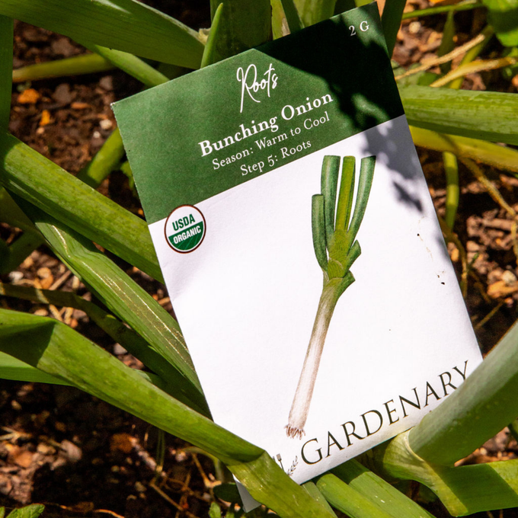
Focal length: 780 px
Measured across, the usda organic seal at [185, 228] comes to 0.013 m.
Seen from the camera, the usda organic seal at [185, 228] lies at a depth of 0.208 m.
